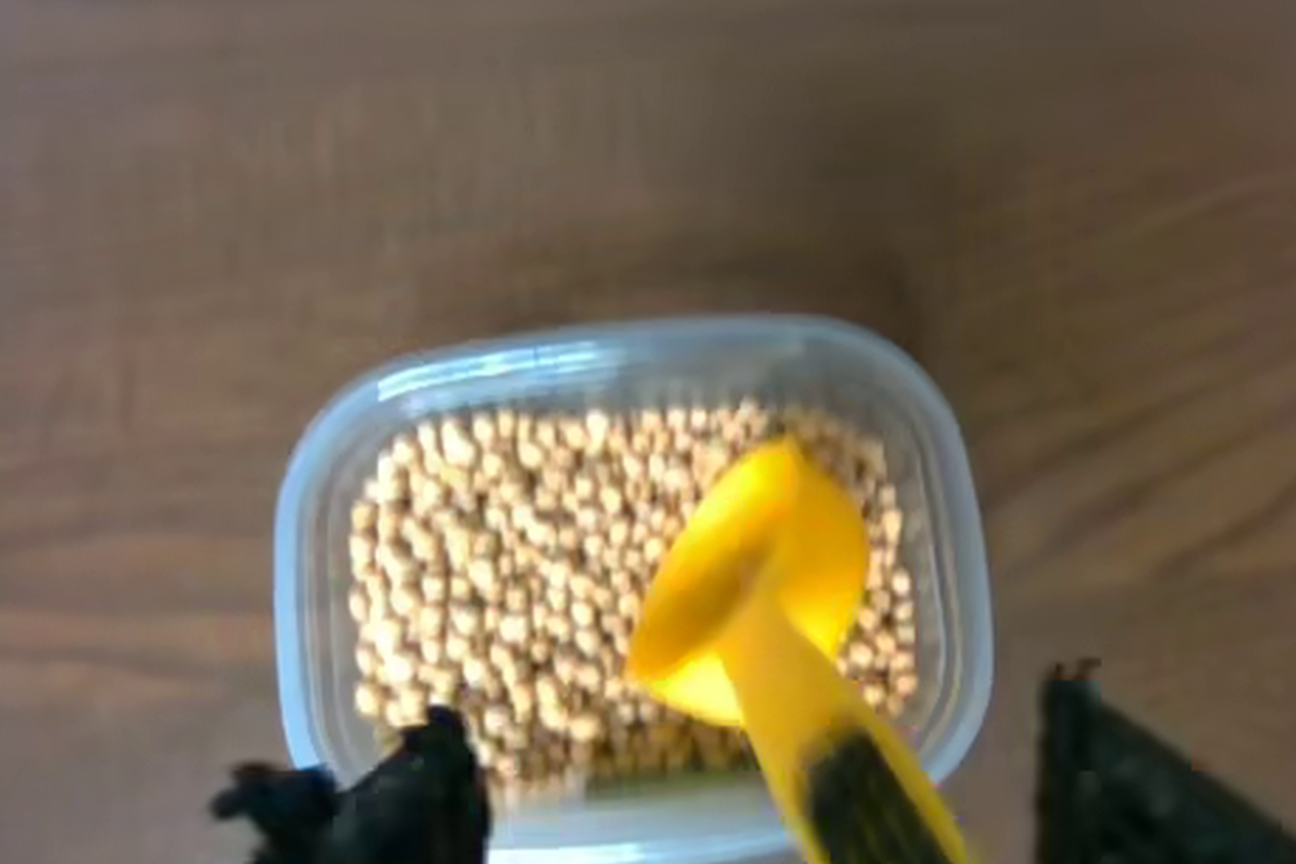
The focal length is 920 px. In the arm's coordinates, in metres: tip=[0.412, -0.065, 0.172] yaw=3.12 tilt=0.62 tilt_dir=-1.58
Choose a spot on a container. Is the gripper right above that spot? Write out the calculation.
Container: at (687, 820)
Spot straight below the gripper: (739, 692)
Gap right in the picture ~ -0.011 m
Gap up in the picture ~ -0.024 m
Picture right, in the arm's axes = (cos(yaw), sin(yaw)) = (cos(3.12), sin(3.12)) = (-1.000, 0.022)
Picture up, in the arm's axes = (-sin(yaw), cos(yaw)) = (-0.022, -1.000)
Move = gap right * picture right + gap up * picture up = -0.011 * (-1.000, 0.022) + (-0.024) * (-0.022, -1.000) = (0.012, 0.024) m
New position = tip + move = (0.412, -0.065) + (0.012, 0.024) = (0.424, -0.041) m
Distance to move = sqrt(0.012**2 + 0.024**2) = 0.027 m
Lined up (within 0.02 m)? 0.027 >= 0.02, so no
